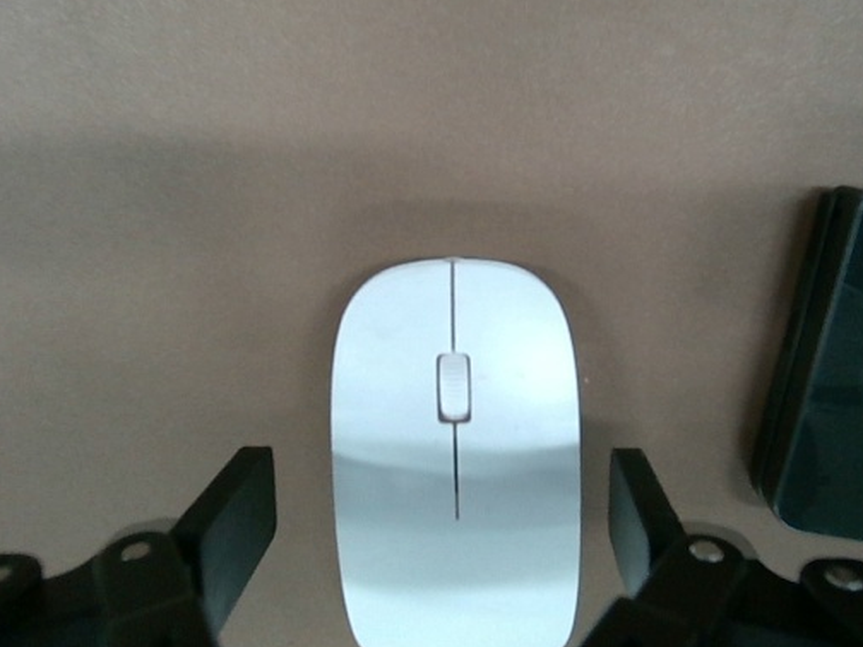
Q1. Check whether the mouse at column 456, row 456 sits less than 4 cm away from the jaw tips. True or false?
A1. true

